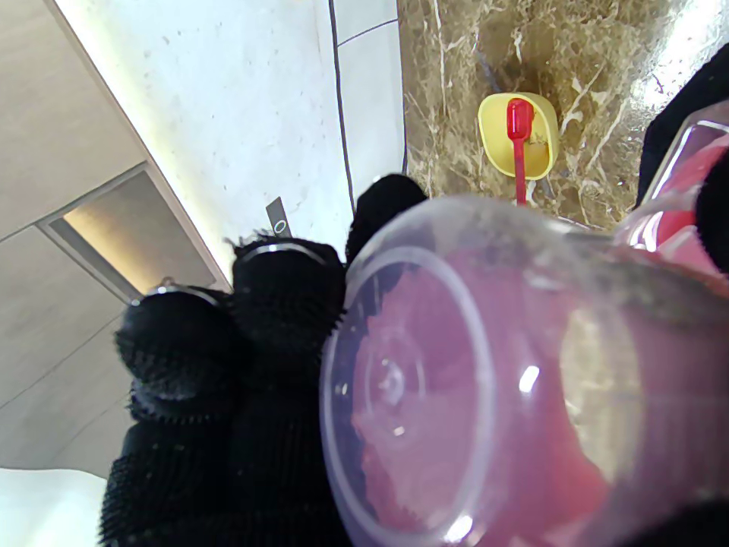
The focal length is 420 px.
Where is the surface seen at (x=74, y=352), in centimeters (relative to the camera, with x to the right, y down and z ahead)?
(-43.5, 11.9, 64.3)

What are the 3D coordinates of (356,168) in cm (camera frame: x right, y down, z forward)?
(-1.4, -19.8, 78.3)

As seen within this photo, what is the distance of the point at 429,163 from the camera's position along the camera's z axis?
26.42 inches

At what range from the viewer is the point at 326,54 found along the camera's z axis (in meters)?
0.621

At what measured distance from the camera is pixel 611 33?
328 millimetres

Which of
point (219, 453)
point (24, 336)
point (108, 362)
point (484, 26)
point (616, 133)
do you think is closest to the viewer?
point (219, 453)

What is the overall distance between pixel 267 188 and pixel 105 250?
0.247 metres

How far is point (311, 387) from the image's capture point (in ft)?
0.287

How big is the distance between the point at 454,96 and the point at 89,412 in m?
0.767

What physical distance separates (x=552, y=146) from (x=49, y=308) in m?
0.665

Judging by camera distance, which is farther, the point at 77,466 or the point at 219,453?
the point at 77,466

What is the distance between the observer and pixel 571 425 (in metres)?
0.057

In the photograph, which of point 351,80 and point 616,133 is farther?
point 351,80

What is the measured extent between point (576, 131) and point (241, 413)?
43.3cm

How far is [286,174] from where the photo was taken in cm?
69.6

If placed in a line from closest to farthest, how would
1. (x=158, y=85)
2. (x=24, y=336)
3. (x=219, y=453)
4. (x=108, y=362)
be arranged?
(x=219, y=453) → (x=158, y=85) → (x=24, y=336) → (x=108, y=362)

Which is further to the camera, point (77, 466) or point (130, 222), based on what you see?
point (77, 466)

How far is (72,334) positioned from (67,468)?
0.303 metres

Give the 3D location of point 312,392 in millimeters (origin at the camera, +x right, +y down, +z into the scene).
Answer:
(-11, 25, 88)

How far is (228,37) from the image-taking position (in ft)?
1.718

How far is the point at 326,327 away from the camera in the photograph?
0.084 m

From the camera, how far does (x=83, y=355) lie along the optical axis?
656mm

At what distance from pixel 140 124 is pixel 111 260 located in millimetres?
202
